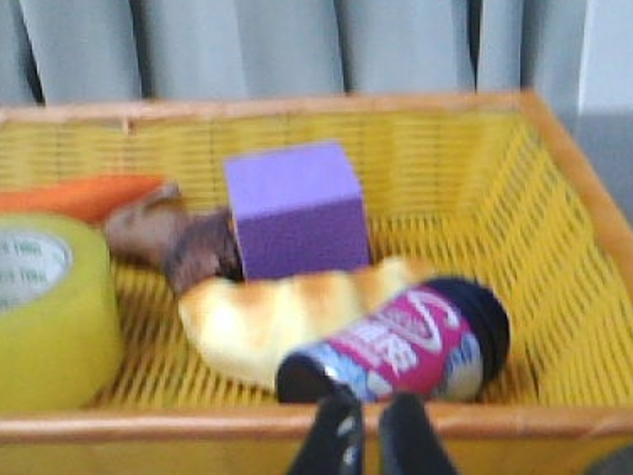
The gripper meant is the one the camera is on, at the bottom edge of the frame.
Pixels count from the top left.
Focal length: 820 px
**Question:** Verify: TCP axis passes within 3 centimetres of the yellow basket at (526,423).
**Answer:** no

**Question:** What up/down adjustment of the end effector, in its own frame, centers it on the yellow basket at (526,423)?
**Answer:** down 5.2 centimetres

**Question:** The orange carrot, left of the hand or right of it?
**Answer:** left

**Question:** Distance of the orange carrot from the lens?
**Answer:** 42.9 centimetres

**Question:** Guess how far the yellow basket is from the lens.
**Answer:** 21.5 centimetres

